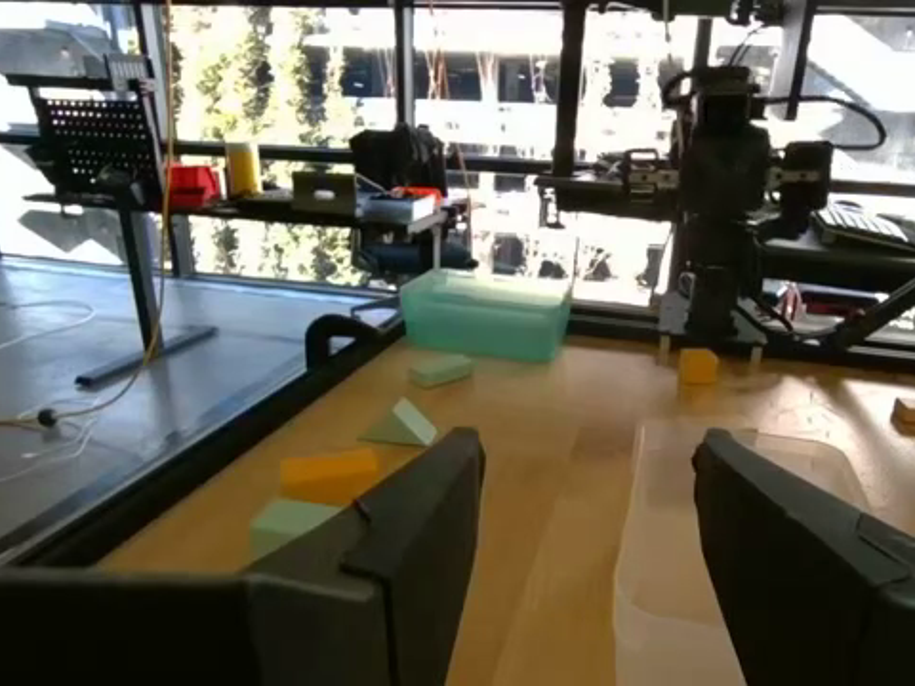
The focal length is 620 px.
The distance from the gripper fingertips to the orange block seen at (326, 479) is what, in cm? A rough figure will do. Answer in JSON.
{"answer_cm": 34}
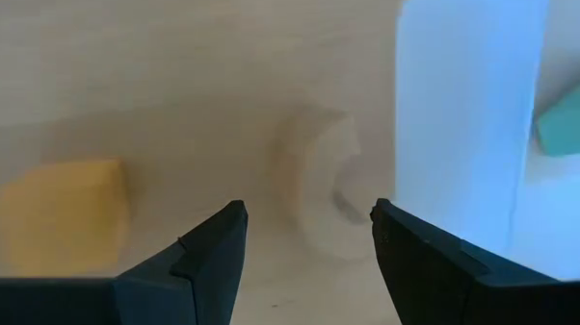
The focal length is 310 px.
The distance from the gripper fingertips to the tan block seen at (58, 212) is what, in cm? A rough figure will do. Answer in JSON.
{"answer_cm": 8}
